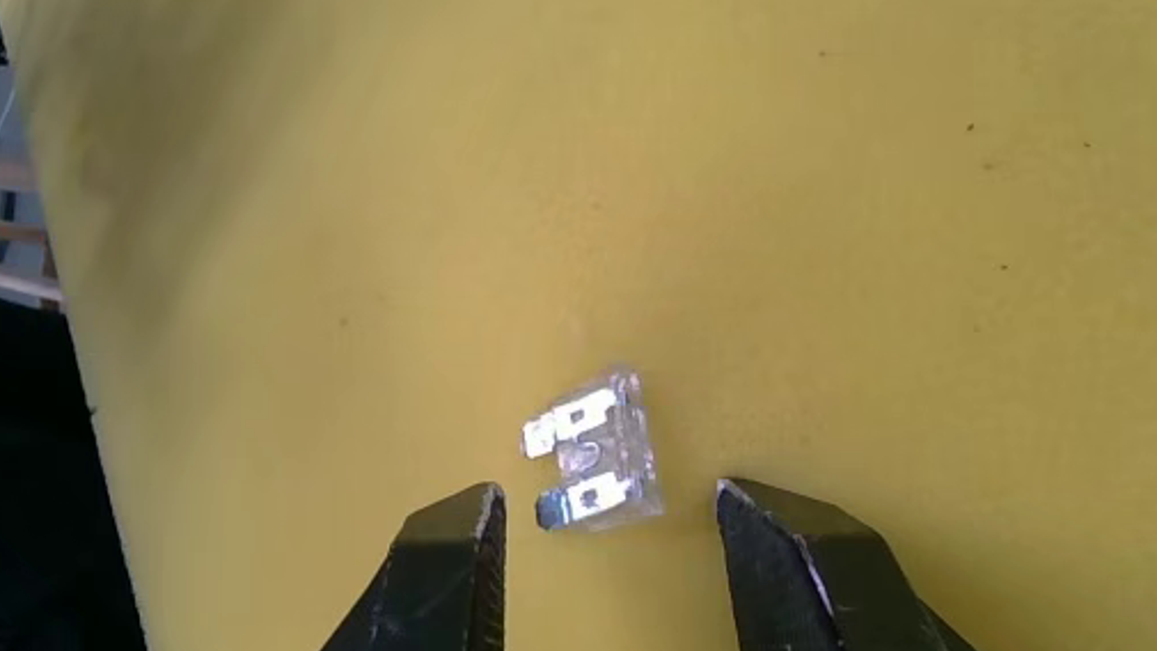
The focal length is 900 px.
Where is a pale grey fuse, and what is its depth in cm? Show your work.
Position in the image: (592, 459)
Endpoints: (577, 396), (604, 526)
Span in pixels = √((604 − 577)² + (526 − 396)²) = 133 px
True span ≈ 1.8 cm
Distance = focal length × true span ÷ span in pixels = 900 × 1.8 ÷ 133 = 12.2 cm
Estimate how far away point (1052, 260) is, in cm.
8.7
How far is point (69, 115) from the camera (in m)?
0.273
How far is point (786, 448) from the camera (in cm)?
10.3
